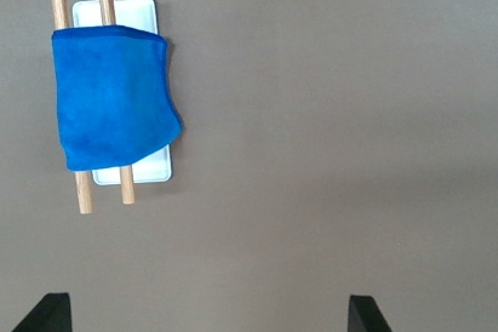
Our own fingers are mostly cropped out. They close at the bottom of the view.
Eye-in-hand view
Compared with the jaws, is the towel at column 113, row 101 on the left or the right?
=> Left.
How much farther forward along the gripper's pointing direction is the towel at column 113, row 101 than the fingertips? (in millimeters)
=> Approximately 348 mm.
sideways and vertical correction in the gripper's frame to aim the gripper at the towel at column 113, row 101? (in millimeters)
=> Left: 126 mm; up: 80 mm.
